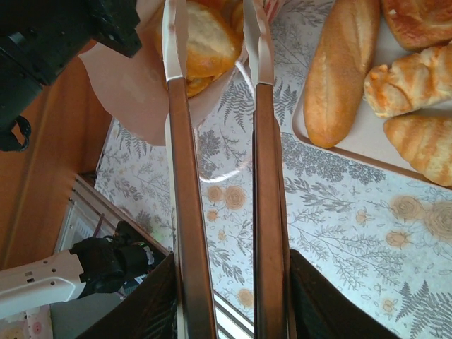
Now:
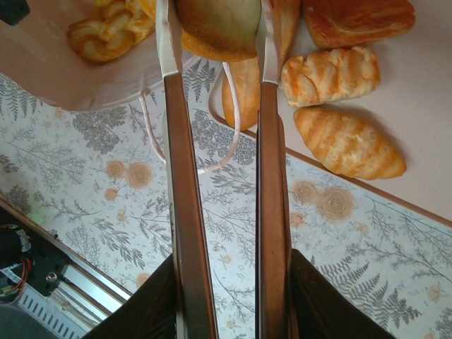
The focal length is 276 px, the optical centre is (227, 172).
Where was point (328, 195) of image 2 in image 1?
[438, 210]
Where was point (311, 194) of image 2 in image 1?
[415, 210]
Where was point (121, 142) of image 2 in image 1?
[218, 169]
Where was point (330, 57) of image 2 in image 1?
[421, 58]
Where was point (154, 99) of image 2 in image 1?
[243, 127]
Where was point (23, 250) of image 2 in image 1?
[149, 263]
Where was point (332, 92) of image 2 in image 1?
[427, 96]
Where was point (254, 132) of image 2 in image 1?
[342, 148]
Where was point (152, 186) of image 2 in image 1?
[246, 207]
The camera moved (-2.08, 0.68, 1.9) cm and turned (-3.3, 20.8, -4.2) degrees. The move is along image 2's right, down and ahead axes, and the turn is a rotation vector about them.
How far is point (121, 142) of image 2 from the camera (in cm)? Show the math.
Same point in image 1: (218, 169)
Lens distortion: small
Corrected for the turn = (218, 169) rotated by (3.3, -20.8, 4.2) degrees = (113, 147)
Shift in x = 113 - 121 = -8 px, too small to triangulate
Estimated depth ~ 41.9 cm
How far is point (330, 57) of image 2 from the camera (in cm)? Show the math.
Same point in image 1: (421, 58)
Lens distortion: small
Corrected for the turn = (421, 58) rotated by (3.3, -20.8, 4.2) degrees = (307, 68)
Shift in x = 307 - 330 = -23 px
Pixels from centre = 307 - 227 = 80 px
Depth = (focal length * move right - pixels from centre * move ahead) / shift = (276 * (-2.08) - 80 * 1.9) / (-23) = (-574.08 - 152) / (-23) = -726.08 / (-23) = 31.6 cm
